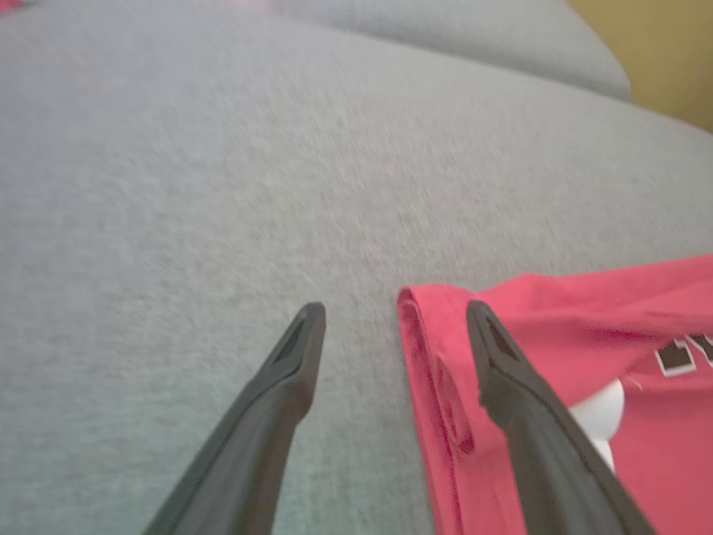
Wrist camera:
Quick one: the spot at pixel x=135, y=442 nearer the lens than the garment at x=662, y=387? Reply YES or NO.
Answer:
YES.
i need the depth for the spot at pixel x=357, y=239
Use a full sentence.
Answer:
The distance between the lens and the spot at pixel x=357, y=239 is 6.7 inches.
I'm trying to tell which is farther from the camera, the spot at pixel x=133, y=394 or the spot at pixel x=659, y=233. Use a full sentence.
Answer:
Comparing how far the spot at pixel x=133, y=394 and the spot at pixel x=659, y=233 are from the camera, the farther is the spot at pixel x=659, y=233.
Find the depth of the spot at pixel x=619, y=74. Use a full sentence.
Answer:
Looking through the camera, the spot at pixel x=619, y=74 is about 23.5 inches away.
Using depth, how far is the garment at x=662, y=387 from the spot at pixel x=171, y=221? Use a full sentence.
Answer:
Taking depth into account, the garment at x=662, y=387 and the spot at pixel x=171, y=221 are 9.1 inches apart.
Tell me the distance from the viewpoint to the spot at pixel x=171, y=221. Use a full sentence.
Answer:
The camera depth at the spot at pixel x=171, y=221 is 6.1 inches.
